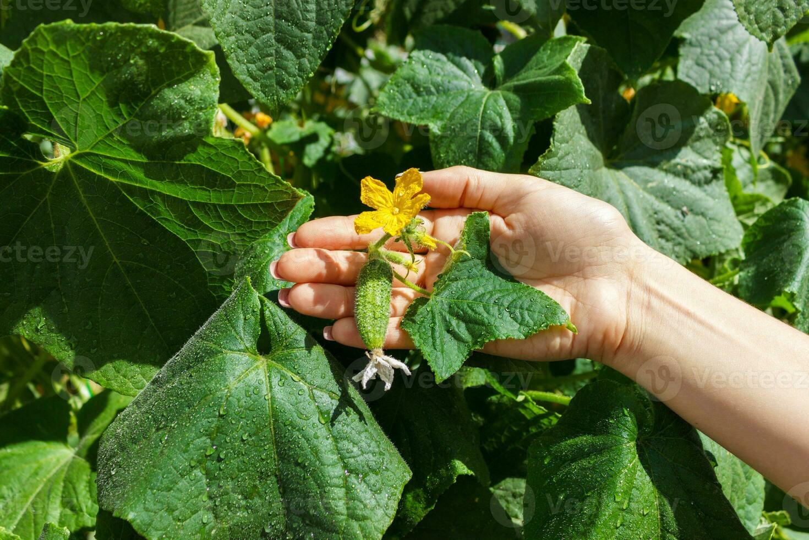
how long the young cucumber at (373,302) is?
0.040m
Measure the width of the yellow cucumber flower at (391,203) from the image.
0.035m
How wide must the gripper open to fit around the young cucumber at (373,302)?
0.015m
